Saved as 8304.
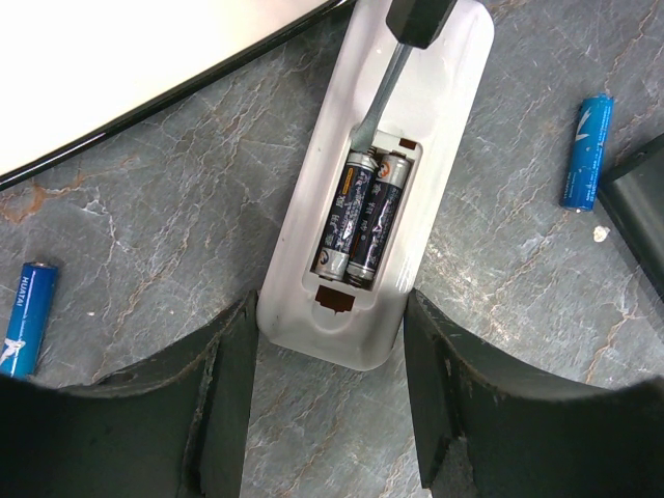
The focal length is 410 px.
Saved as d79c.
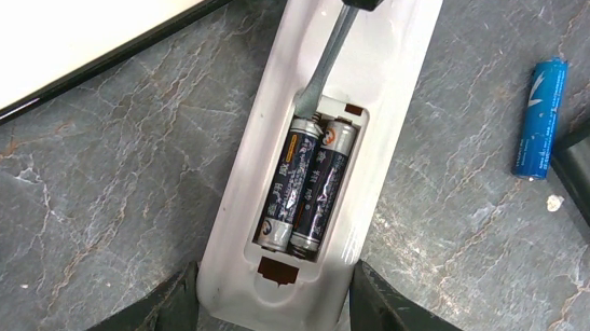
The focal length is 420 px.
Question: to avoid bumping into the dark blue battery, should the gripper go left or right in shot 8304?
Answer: left

